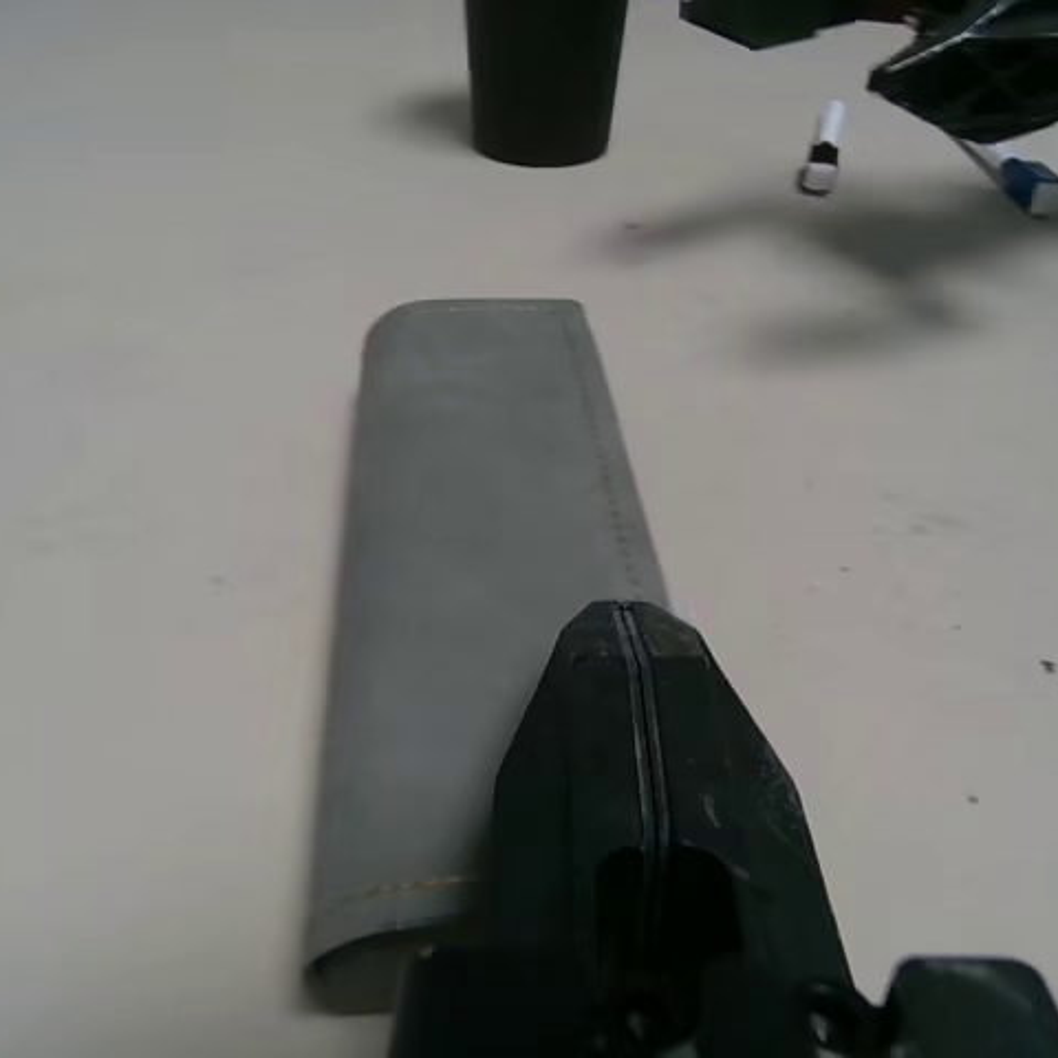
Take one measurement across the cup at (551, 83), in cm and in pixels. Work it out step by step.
Actual size ~ 5.8 cm
Opposite edges: (470, 83), (616, 83)
Size in the image = 616 - 470 = 146 px
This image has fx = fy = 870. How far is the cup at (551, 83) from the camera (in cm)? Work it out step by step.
Depth = focal length * actual size / size in the image = 870 * 5.8 / 146 = 34.6 cm
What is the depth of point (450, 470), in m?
0.161
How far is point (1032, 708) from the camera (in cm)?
15.7
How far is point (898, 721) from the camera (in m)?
0.155
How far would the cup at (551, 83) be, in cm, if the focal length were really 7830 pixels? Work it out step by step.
Depth = focal length * actual size / size in the image = 7830 * 5.8 / 146 = 311.1 cm
